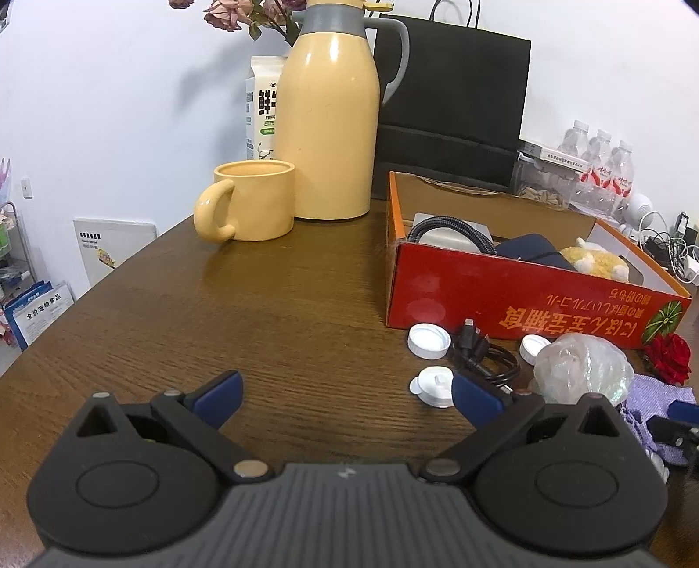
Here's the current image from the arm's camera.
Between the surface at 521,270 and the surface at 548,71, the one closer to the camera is the surface at 521,270.
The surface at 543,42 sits 42.1 centimeters from the camera.
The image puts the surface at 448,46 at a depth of 40.0 centimeters.
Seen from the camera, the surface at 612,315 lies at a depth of 21.1 centimeters.
